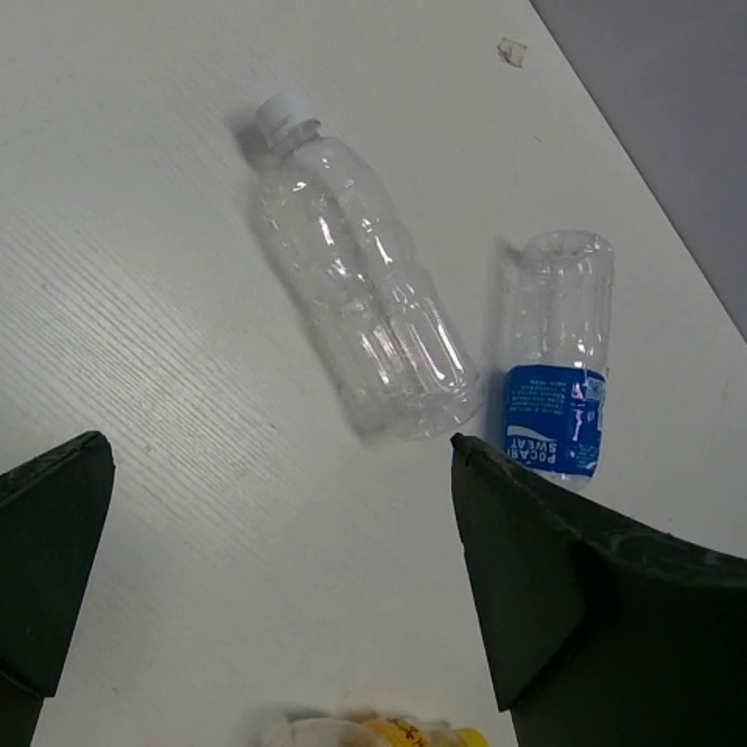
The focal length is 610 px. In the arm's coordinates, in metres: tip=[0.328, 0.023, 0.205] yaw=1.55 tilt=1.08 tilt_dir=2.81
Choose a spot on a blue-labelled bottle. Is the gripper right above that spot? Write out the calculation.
Blue-labelled bottle: at (559, 326)
Going straight down, the gripper lands at: (105, 446)
Gap right in the picture ≈ 0.282 m
Gap up in the picture ≈ 0.083 m
Picture right, in the arm's axes = (cos(yaw), sin(yaw)) = (cos(1.55), sin(1.55)) = (0.021, 1.000)
Picture up, in the arm's axes = (-sin(yaw), cos(yaw)) = (-1.000, 0.021)
Move = gap right × picture right + gap up × picture up = 0.282 × (0.021, 1.000) + 0.083 × (-1.000, 0.021) = (-0.077, 0.284) m
Target = tip + move = (0.328, 0.023) + (-0.077, 0.284) = (0.251, 0.307) m
Length of the move = √((-0.077)² + 0.284²) = 0.294 m
Lined up (within 0.02 m)? 0.294 ≥ 0.02, so no
